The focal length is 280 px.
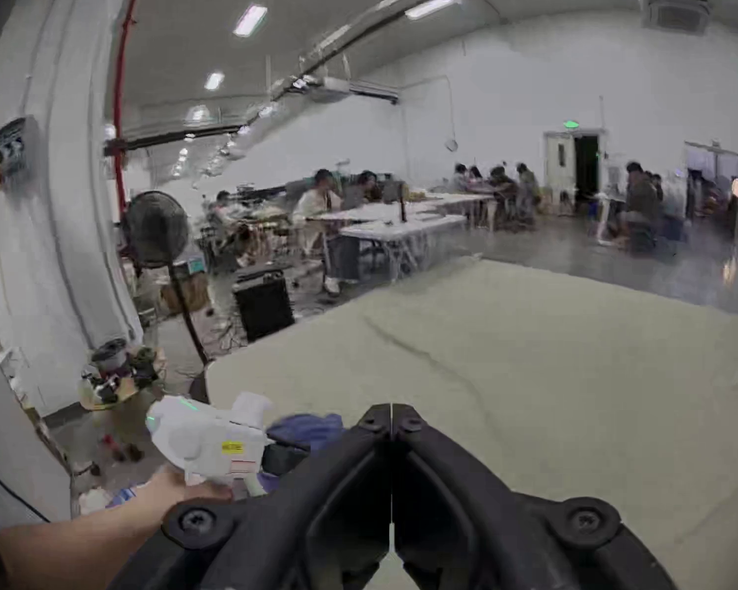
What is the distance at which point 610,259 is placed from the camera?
104.38 inches

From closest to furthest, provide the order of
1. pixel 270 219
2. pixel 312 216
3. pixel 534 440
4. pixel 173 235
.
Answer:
pixel 534 440, pixel 173 235, pixel 312 216, pixel 270 219

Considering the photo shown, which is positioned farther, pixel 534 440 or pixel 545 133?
pixel 545 133

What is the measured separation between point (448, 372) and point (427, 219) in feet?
3.482

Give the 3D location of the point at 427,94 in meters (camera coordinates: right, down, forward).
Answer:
(1.669, -6.059, 6.924)

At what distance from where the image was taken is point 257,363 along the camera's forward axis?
83.3cm

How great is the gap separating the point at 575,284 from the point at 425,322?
29.86 inches

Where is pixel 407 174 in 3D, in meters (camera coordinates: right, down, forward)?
(1.259, -3.987, 8.684)

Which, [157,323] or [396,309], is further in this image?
[157,323]

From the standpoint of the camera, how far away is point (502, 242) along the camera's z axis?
3873mm

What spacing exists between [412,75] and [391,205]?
7.654m

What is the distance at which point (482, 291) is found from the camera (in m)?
1.114

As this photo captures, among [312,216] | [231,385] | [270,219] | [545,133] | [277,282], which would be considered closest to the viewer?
[231,385]

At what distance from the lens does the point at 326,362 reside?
0.803 meters

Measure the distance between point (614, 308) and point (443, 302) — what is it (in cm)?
69.9

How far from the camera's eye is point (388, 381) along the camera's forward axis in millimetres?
691

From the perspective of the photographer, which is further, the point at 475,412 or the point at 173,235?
the point at 173,235

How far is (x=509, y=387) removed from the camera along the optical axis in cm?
58.9

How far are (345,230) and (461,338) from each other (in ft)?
2.985

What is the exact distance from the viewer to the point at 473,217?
4.936m

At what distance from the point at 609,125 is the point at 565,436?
7.036 m

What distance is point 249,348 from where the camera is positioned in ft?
3.034

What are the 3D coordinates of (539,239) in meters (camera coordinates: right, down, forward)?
(2.669, -0.852, 3.800)
